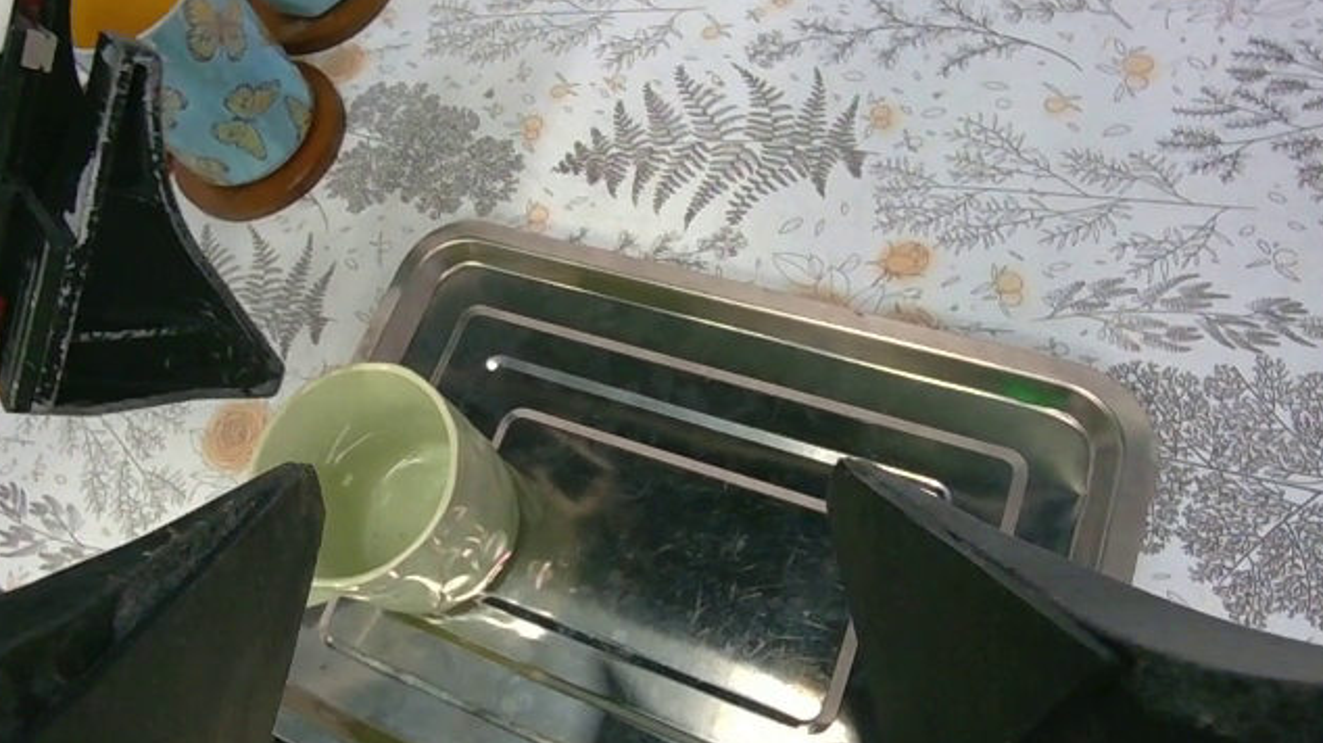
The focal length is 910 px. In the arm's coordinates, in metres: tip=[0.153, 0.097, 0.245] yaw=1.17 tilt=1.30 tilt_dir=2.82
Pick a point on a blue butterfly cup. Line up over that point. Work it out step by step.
Blue butterfly cup: pixel (197, 17)
Going straight down, the gripper lands at: (732, 652)
Error right in the image ≈ -0.218 m
Error up in the image ≈ 0.278 m
Image right, in the arm's axes = (cos(yaw), sin(yaw)) = (cos(1.17), sin(1.17)) = (0.390, 0.921)
Image up, in the arm's axes = (-sin(yaw), cos(yaw)) = (-0.921, 0.390)
Move = error right * image right + error up * image up = -0.218 * (0.390, 0.921) + 0.278 * (-0.921, 0.390) = (-0.341, -0.092) m
New position = tip + move = (0.153, 0.097) + (-0.341, -0.092) = (-0.188, 0.005) m
Length of the move = sqrt((-0.341)^2 + (-0.092)^2) = 0.353 m
Lined up before moving (within 0.02 m)? 0.353 >= 0.02, so no
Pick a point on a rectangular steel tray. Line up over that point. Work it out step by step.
Rectangular steel tray: pixel (604, 718)
Going straight down, the gripper lands at: (732, 652)
Error right in the image ≈ -0.053 m
Error up in the image ≈ -0.024 m
Image right, in the arm's axes = (cos(yaw), sin(yaw)) = (cos(1.17), sin(1.17)) = (0.390, 0.921)
Image up, in the arm's axes = (-sin(yaw), cos(yaw)) = (-0.921, 0.390)
Move = error right * image right + error up * image up = -0.053 * (0.390, 0.921) + (-0.024) * (-0.921, 0.390) = (0.001, -0.058) m
New position = tip + move = (0.153, 0.097) + (0.001, -0.058) = (0.154, 0.039) m
Length of the move = sqrt(0.001^2 + (-0.058)^2) = 0.058 m
Lined up before moving (within 0.02 m)? 0.058 >= 0.02, so no
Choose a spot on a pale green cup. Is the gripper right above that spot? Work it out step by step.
Pale green cup: pixel (412, 472)
Going straight down, the gripper lands at: (732, 652)
Error right in the image ≈ -0.143 m
Error up in the image ≈ 0.085 m
Image right, in the arm's axes = (cos(yaw), sin(yaw)) = (cos(1.17), sin(1.17)) = (0.390, 0.921)
Image up, in the arm's axes = (-sin(yaw), cos(yaw)) = (-0.921, 0.390)
Move = error right * image right + error up * image up = -0.143 * (0.390, 0.921) + 0.085 * (-0.921, 0.390) = (-0.134, -0.099) m
New position = tip + move = (0.153, 0.097) + (-0.134, -0.099) = (0.019, -0.002) m
Length of the move = sqrt((-0.134)^2 + (-0.099)^2) = 0.167 m
Lined up (within 0.02 m)? 0.167 >= 0.02, so no
